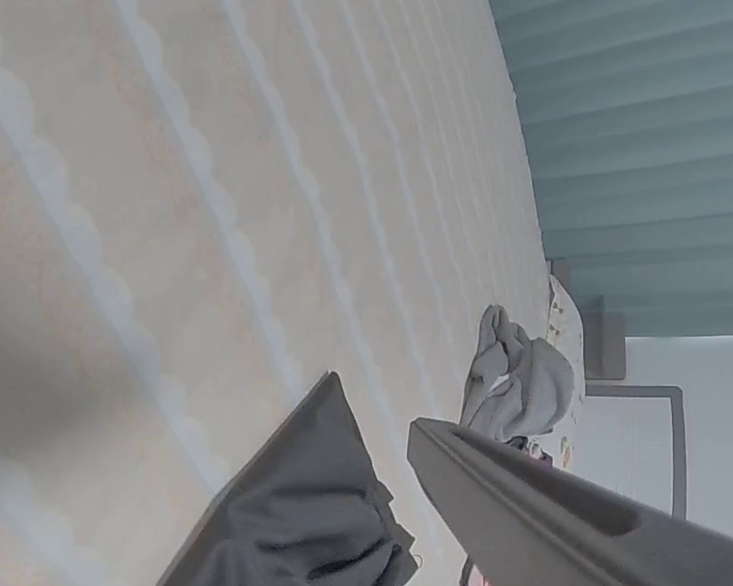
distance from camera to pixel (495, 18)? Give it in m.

1.366 m.

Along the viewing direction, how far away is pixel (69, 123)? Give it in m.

0.140 m.

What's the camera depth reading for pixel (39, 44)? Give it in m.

0.124 m.

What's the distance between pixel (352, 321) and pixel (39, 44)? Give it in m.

0.266 m.

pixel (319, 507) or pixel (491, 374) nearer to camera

Pixel (319, 507).

